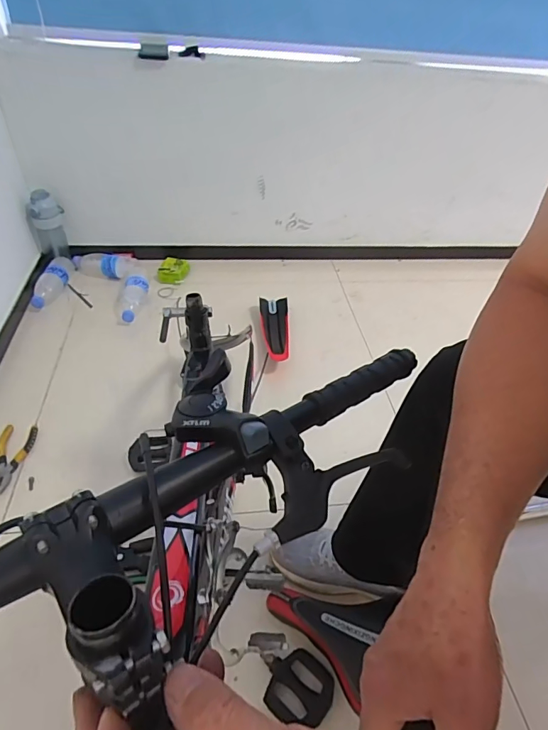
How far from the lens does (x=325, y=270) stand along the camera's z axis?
59.03 inches

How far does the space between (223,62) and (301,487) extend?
113.9 centimetres

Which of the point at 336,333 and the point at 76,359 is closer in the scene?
the point at 76,359

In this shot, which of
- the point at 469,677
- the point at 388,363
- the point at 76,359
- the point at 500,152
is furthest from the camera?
the point at 500,152

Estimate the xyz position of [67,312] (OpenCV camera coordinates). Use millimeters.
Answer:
(-551, -141, 1215)

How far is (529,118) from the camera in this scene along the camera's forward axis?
1381mm

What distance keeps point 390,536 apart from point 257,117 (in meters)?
1.092

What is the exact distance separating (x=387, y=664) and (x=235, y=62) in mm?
1247

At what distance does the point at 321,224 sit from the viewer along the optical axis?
148.6 centimetres

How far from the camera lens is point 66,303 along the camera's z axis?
47.94 inches

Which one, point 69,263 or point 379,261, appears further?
point 379,261

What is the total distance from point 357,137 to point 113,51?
2.193 ft

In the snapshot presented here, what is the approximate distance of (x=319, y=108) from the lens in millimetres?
1196

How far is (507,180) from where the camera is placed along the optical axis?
4.979ft

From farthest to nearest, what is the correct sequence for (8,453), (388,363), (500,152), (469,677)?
(500,152)
(8,453)
(388,363)
(469,677)

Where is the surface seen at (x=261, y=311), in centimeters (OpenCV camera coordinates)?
(-3.5, -15.3, 128.7)

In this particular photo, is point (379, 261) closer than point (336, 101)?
No

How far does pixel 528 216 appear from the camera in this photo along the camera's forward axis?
5.207ft

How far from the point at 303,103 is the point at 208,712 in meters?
1.297

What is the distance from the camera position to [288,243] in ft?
4.903

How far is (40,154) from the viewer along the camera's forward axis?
4.336 feet

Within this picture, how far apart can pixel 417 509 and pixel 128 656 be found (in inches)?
19.51

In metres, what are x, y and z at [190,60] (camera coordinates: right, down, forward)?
(-0.199, -0.728, 1.090)
